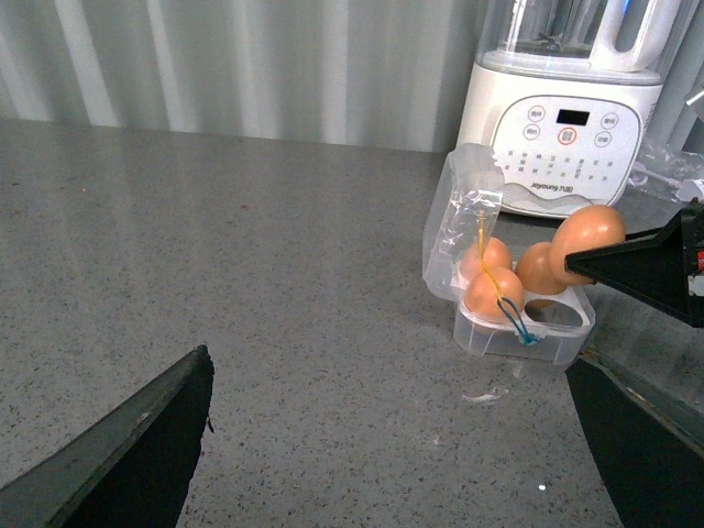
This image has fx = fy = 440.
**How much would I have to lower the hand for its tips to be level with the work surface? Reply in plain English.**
The tips are 6.0 in up.

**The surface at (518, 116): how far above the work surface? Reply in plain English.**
Its height is 5.0 in.

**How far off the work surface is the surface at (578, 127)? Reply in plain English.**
It's 4.8 in up.

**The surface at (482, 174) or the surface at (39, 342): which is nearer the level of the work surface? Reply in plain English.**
The surface at (39, 342) is lower.

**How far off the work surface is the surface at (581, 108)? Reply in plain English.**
It's 5.5 in up.

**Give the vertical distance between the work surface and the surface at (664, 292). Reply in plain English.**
Its height is 3.6 in.

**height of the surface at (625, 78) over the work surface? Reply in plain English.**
Its height is 6.7 in.

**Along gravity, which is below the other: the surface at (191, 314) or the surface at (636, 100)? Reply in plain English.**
It's the surface at (191, 314).

